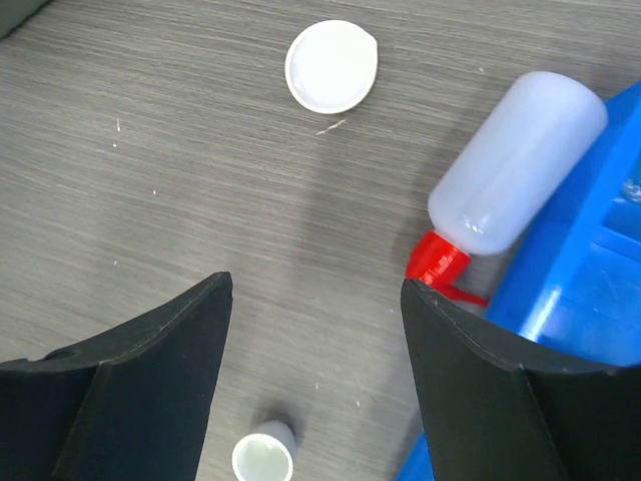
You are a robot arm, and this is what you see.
With the red cap at (437, 263) as reference, answer right or left: where is the translucent bottle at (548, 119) in the image?
right
Estimate from the photo: is the blue divided bin at (579, 321) more than 16 inches from the gripper's fingertips in a straight line? Reply YES or NO.
NO.
Image-space vertical direction needed to move the translucent bottle onto the blue divided bin at (579, 321): up or down?
down
Direction in the image for moving the red cap at (437, 263) to the translucent bottle? Answer up or down.
up
